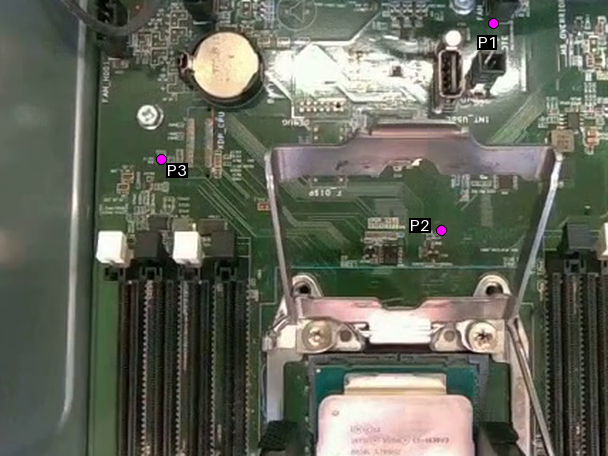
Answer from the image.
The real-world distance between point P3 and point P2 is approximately 3.4 inches.
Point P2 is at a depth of 6.4 inches.
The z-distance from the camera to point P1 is 6.5 inches.
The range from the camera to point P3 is 6.8 inches.
